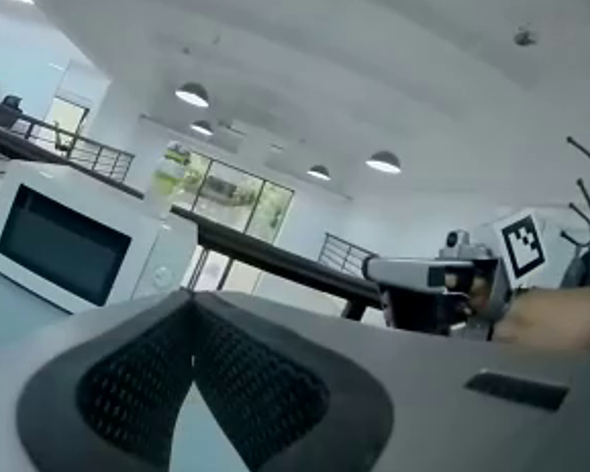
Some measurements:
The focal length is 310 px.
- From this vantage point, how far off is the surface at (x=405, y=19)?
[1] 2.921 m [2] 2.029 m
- 1
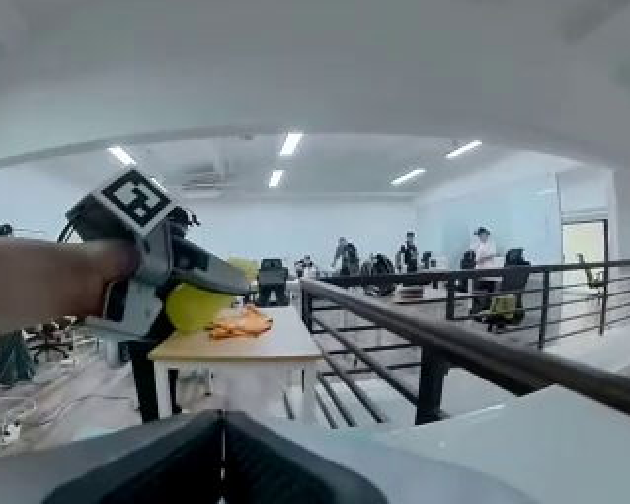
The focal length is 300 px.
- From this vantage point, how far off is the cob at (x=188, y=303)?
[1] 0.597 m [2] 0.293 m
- 2
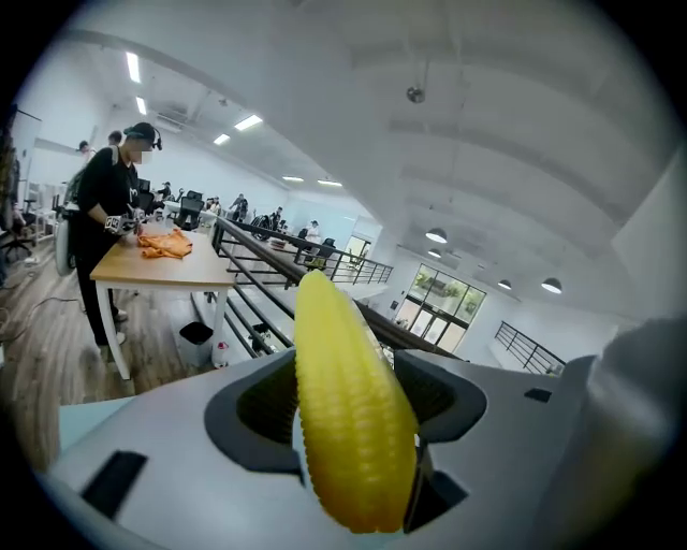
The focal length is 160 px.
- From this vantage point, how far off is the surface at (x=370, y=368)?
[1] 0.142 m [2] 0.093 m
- 2
